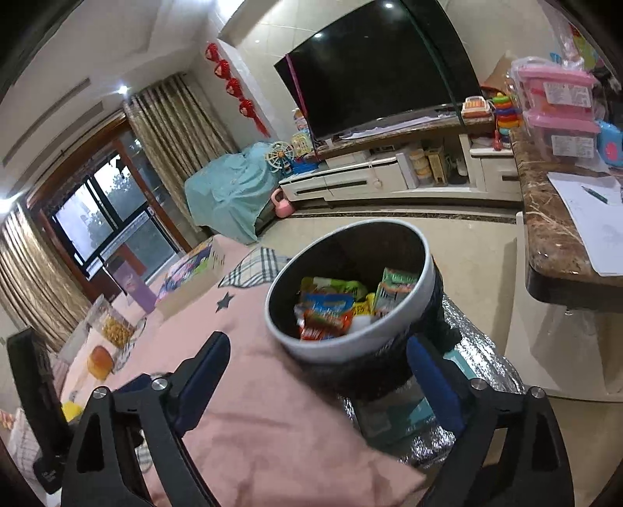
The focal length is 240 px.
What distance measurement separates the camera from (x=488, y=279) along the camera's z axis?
2.265ft

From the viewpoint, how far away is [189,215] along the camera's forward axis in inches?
94.25

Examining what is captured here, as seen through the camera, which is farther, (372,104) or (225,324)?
(372,104)

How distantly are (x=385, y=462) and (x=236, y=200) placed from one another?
1979mm

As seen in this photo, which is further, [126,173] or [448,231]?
[126,173]

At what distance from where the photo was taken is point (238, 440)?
7.06 inches

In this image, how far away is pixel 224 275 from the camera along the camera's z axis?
0.505 m

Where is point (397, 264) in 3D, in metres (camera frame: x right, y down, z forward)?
(0.114, -0.005, 0.324)

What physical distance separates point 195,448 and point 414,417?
30.4 cm

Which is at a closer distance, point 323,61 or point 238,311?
point 238,311

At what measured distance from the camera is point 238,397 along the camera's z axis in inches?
8.80

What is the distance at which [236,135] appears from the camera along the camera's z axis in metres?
2.440

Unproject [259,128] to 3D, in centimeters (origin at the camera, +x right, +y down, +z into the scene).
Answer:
(-53.9, -132.3, 195.3)

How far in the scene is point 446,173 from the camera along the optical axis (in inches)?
42.05

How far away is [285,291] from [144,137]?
2.812 m

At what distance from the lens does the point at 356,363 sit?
0.611ft

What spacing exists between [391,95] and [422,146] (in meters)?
0.332

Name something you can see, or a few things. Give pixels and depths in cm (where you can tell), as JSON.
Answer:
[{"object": "bin", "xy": [351, 347], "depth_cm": 18.6}, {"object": "marble counter", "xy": [553, 234]}, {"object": "wrappers", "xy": [339, 308], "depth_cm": 28.2}]
